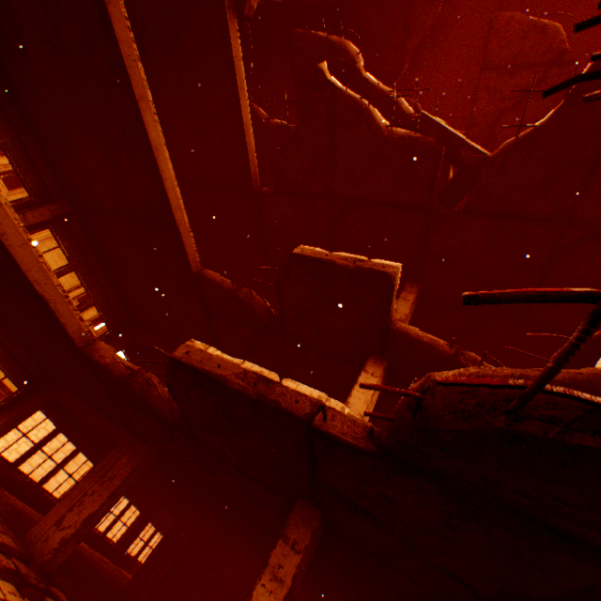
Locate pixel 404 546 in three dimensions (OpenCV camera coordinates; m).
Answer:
(1.14, 2.69, 3.29)

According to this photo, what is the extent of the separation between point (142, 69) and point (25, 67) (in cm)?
344

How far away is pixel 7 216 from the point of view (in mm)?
4449

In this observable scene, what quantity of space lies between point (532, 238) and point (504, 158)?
5.86ft

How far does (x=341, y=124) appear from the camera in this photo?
22.8 feet

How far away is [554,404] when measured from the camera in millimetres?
1193

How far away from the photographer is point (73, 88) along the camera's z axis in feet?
20.6

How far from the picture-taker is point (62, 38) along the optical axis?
568 centimetres

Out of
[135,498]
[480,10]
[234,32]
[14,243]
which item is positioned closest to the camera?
[14,243]

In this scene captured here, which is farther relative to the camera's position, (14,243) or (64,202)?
(64,202)

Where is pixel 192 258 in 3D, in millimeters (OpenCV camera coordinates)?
(-2775, -1069, 7688)

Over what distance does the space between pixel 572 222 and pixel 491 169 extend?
6.02ft

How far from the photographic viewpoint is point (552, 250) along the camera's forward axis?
6246 millimetres

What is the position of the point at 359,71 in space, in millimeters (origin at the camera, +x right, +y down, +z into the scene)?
(1607, -6260, 8227)

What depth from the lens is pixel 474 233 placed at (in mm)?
6770

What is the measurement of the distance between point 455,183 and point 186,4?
7633mm

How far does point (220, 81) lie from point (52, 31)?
11.2 ft

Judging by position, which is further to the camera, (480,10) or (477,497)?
(480,10)

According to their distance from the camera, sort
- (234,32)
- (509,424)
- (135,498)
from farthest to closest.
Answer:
(135,498)
(234,32)
(509,424)

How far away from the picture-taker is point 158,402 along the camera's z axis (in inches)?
209

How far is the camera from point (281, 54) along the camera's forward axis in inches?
481

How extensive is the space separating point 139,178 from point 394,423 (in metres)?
7.34

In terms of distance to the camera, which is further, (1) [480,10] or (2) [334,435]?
(1) [480,10]
